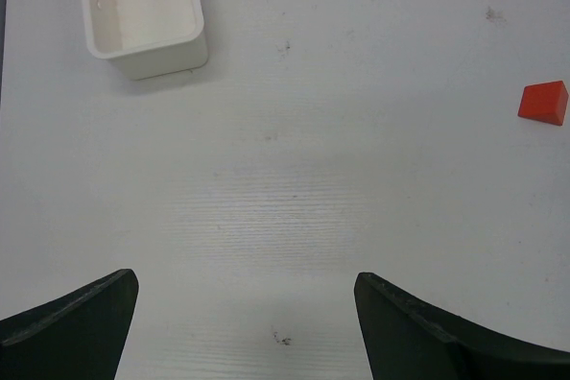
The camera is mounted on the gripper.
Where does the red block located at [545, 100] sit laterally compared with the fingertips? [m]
0.253 meters to the right, roughly.

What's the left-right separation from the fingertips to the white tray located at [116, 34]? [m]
About 0.134 meters to the left.

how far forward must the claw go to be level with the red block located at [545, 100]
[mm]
216 millimeters along the approach axis.

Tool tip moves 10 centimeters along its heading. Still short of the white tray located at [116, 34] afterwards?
yes

